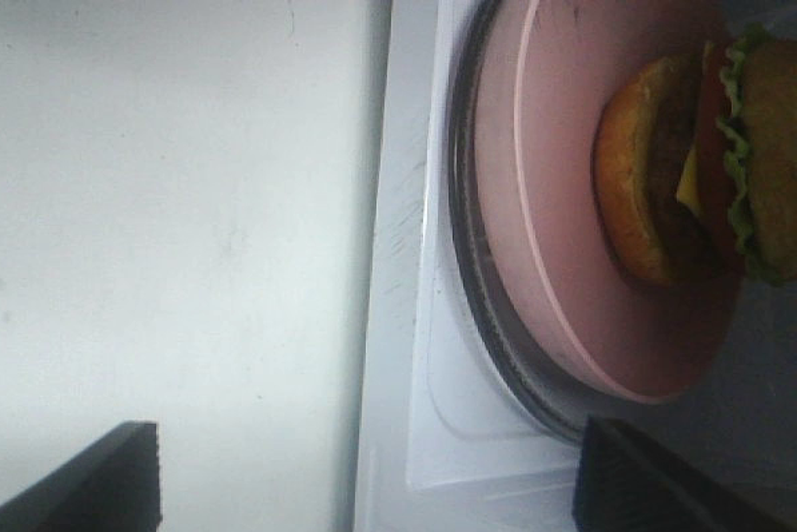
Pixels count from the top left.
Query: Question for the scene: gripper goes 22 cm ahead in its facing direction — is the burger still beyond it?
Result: Nope.
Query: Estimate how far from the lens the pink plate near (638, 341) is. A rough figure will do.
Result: 30 cm.
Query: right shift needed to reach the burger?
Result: Yep.
